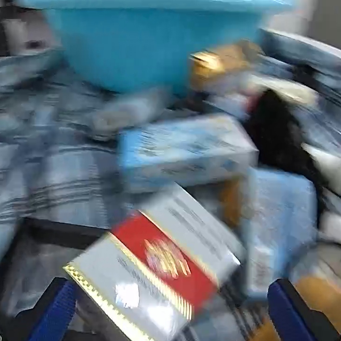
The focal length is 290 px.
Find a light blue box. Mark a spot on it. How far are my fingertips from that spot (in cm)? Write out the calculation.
Where the fingertips would meet: pixel (170, 278), depth ≈ 13.1 cm
Light blue box: pixel (185, 154), depth ≈ 19.2 cm
Forward = object depth − fingertip depth = 19.2 − 13.1 = 6.1 cm
Right of the fingertips ≈ 1.0 cm
Down from the fingertips ≈ -6.8 cm
Total distance = √(forward² + right² + down²) = √(6.1² + 1.0² + (-6.8)²) = 9.2 cm
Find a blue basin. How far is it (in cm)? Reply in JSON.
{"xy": [152, 26], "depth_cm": 19.8}
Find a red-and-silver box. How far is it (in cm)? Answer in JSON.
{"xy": [157, 267], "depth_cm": 13.6}
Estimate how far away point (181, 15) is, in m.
0.191
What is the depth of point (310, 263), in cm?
14.2
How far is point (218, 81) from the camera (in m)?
0.217
